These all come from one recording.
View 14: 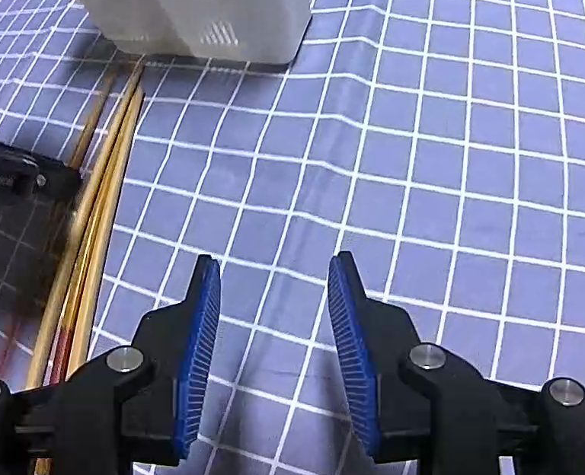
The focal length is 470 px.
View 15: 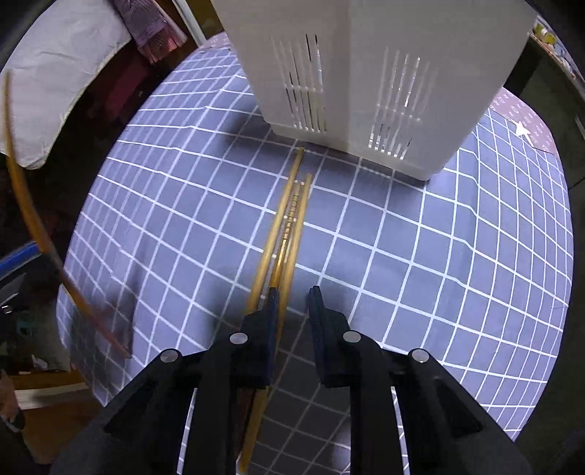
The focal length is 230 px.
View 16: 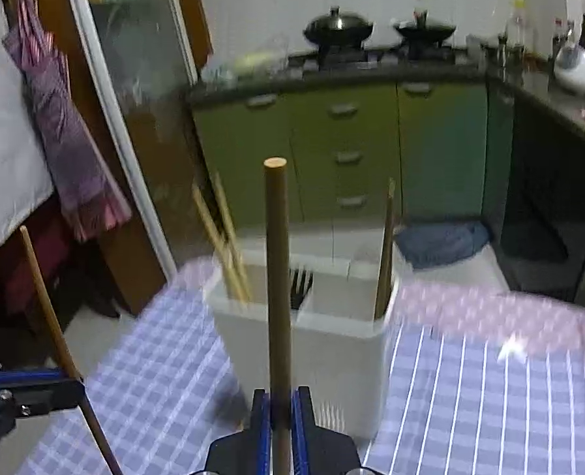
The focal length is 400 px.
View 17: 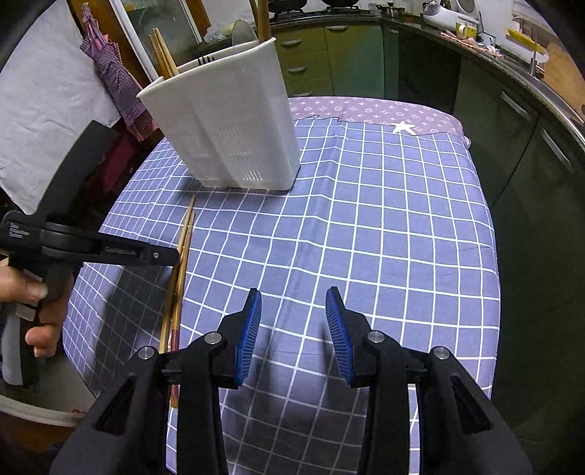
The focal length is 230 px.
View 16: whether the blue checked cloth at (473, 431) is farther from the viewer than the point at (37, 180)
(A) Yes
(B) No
B
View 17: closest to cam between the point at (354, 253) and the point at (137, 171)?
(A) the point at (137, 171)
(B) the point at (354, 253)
B
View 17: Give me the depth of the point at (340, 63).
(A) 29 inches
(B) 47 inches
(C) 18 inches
B
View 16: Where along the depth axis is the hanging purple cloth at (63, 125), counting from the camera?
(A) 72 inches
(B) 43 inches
B
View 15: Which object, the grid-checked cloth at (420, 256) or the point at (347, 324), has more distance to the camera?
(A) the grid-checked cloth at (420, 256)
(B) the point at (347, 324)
A
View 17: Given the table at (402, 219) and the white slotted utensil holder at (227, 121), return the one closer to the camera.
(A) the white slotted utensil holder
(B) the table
A
